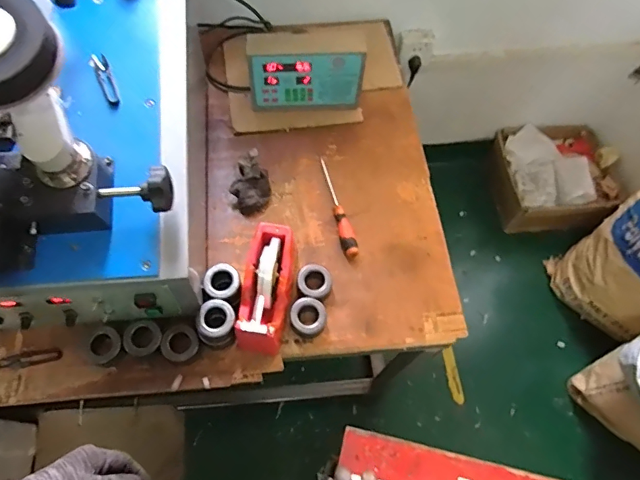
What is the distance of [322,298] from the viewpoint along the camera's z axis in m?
0.819

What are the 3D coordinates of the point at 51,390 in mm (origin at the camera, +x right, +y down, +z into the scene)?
(-434, 242, 735)

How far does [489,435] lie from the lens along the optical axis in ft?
4.404

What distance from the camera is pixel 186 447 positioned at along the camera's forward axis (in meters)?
1.260

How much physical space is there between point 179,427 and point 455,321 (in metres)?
0.860

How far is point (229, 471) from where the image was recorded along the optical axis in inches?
49.01

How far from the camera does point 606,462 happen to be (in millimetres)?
1301

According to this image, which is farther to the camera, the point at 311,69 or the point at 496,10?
the point at 496,10

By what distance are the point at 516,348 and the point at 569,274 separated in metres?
0.278

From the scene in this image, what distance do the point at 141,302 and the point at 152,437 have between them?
0.747 meters

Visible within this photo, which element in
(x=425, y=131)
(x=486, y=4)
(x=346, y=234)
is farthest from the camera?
(x=425, y=131)

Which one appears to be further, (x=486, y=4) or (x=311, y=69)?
(x=486, y=4)

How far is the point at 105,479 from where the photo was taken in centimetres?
46.5

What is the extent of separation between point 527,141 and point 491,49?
0.346 metres

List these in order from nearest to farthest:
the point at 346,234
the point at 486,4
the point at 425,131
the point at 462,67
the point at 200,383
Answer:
the point at 200,383
the point at 346,234
the point at 486,4
the point at 462,67
the point at 425,131

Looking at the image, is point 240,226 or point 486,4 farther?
point 486,4

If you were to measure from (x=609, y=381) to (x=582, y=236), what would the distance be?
17.56 inches

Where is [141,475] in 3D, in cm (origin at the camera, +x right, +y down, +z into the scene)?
(-20.0, 26.4, 51.5)

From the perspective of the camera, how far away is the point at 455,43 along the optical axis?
1323mm

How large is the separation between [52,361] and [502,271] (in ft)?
4.335

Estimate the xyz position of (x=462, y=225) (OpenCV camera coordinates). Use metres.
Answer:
(0.480, -0.049, 1.624)

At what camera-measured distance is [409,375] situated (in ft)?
4.616

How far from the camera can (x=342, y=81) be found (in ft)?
3.102
